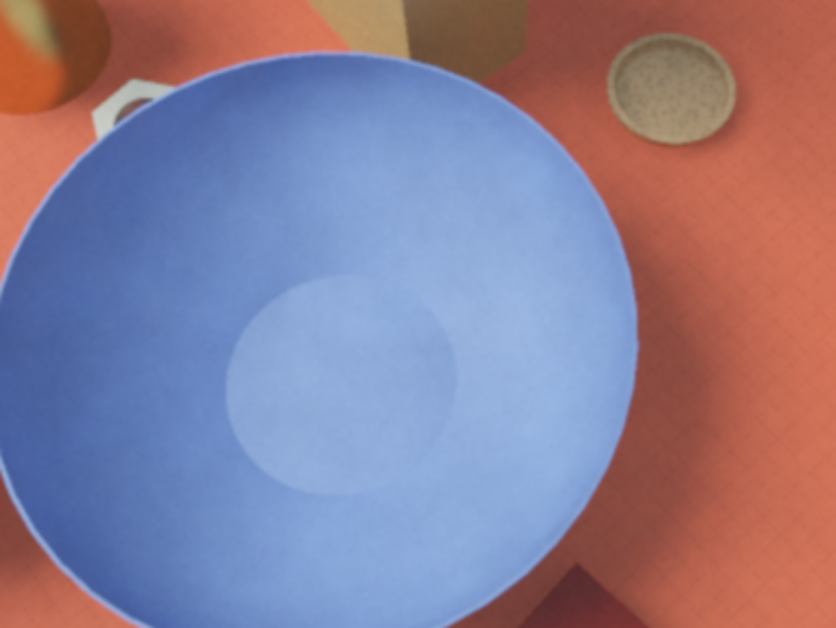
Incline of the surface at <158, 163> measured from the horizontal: 56 deg
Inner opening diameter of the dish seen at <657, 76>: 2.0 inches
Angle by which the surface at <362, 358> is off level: 0 deg
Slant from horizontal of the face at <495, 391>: 32 deg
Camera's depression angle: 68 deg
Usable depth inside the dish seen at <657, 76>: 0.3 inches
